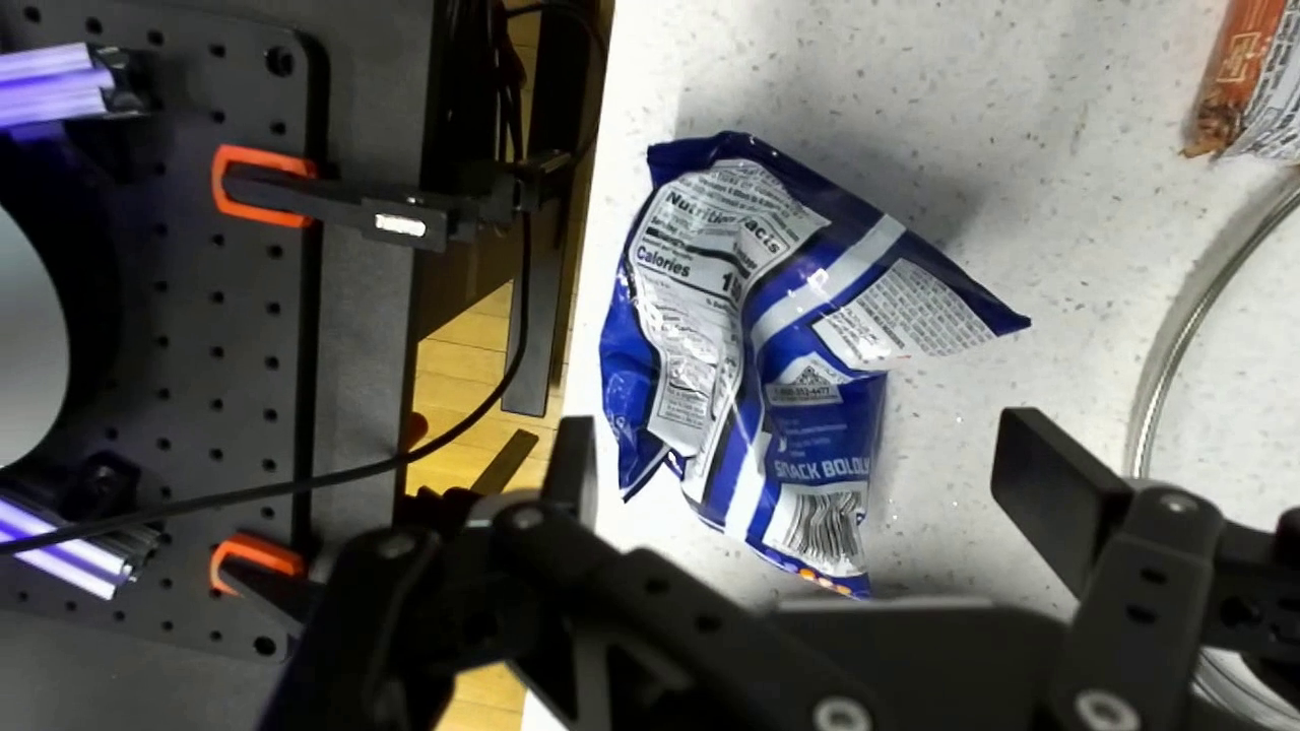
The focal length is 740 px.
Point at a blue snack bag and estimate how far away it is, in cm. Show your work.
Position in the image: (783, 292)
Edges: (685, 497), (861, 200)
Apparent size = sqrt((861 - 685)**2 + (497 - 200)**2) = 345 px
Physical size ~ 11.4 cm
Distance from the camera = focal length * physical size / apparent size = 740 * 11.4 / 345 = 24.5 cm
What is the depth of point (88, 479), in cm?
35.1
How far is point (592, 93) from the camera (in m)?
1.054
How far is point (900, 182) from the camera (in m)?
0.262
